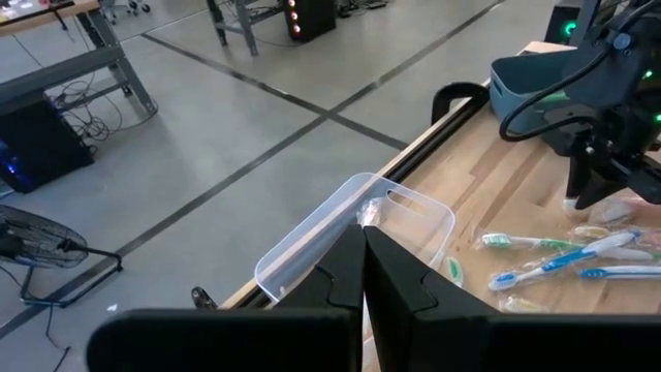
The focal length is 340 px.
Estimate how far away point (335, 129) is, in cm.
222.3
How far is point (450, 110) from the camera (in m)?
0.633
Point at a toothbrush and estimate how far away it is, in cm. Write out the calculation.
Location: (506, 280)
Endpoints: (488, 286), (638, 234)
Apparent size = √((638 - 488)² + (286 - 234)²) = 159 px
Real size ≈ 18.7 cm
Depth = focal length · real size / apparent size = 340 · 18.7 / 159 = 40.0 cm
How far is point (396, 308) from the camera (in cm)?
6.8
